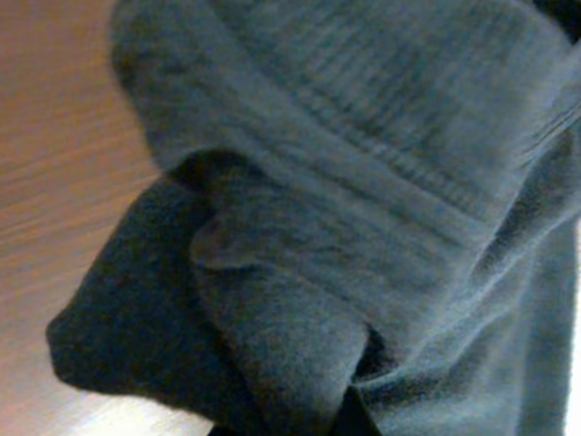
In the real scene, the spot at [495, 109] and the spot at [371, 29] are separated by 2.1 inches, point to point.
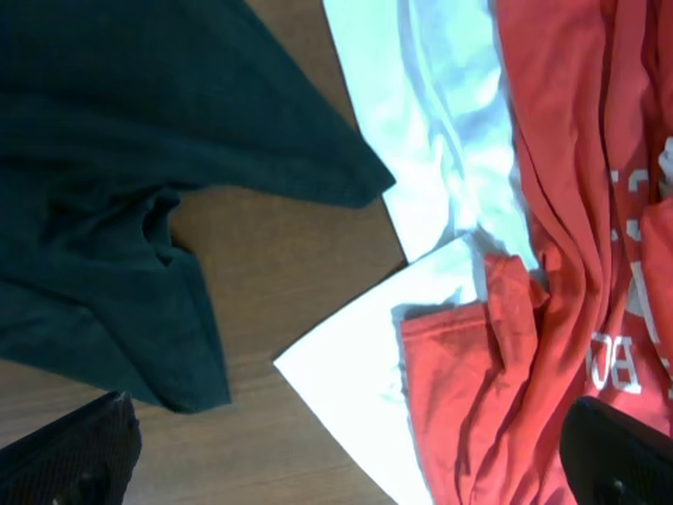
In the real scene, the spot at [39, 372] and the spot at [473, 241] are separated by 13.7 inches, point to point.
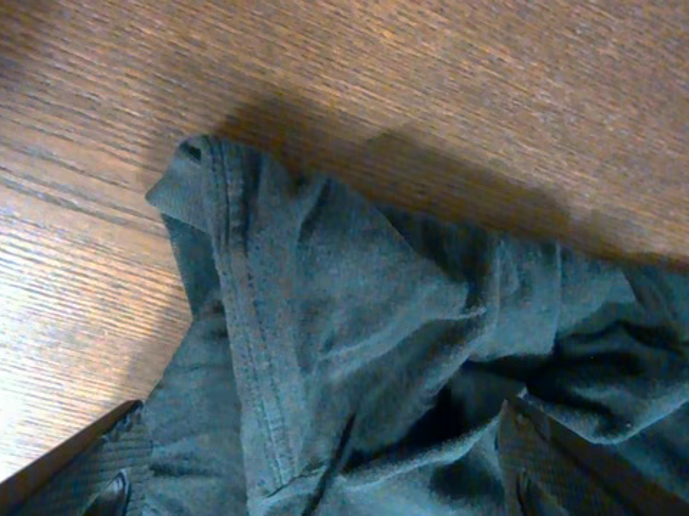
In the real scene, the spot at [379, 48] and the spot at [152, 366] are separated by 5.0 inches, point to point.
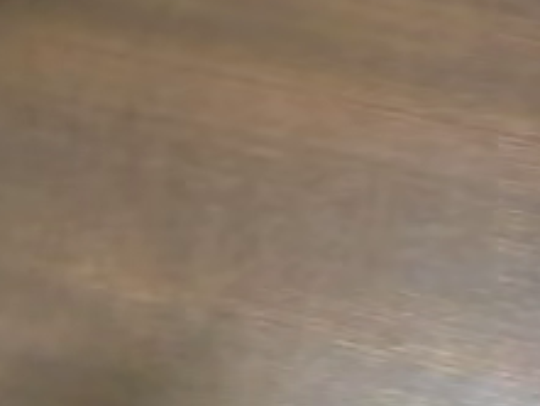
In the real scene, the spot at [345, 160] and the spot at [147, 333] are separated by 4.7 inches, point to point.
